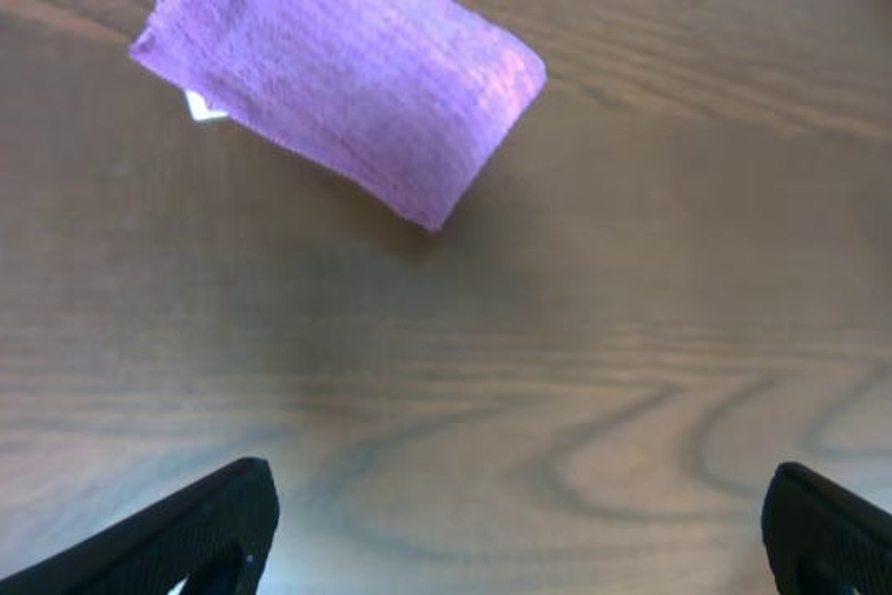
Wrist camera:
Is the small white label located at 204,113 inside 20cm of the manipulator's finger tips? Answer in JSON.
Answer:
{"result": false}
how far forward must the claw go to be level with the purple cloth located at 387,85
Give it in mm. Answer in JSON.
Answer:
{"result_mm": 196}
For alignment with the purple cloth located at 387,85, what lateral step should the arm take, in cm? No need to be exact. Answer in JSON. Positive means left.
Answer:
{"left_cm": 6}
